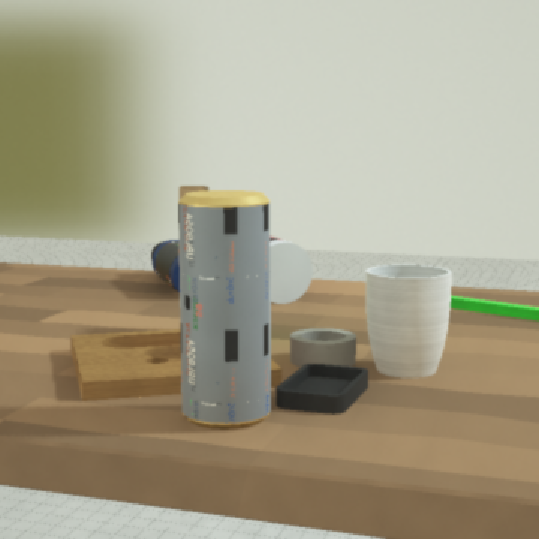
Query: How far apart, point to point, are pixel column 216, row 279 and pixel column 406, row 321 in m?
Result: 0.166
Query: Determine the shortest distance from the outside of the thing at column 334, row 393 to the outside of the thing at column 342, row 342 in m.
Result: 0.026
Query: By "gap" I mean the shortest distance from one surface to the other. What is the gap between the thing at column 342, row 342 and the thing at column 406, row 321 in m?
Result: 0.012
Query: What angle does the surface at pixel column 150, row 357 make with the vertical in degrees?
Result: 86
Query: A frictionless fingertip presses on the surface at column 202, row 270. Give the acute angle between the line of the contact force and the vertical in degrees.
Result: 90
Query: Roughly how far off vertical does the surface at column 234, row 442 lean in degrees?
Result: 90
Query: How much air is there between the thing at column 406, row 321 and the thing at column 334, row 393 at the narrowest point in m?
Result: 0.025
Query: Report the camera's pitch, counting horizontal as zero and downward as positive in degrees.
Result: 10
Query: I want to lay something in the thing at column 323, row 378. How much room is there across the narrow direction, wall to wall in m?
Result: 0.037
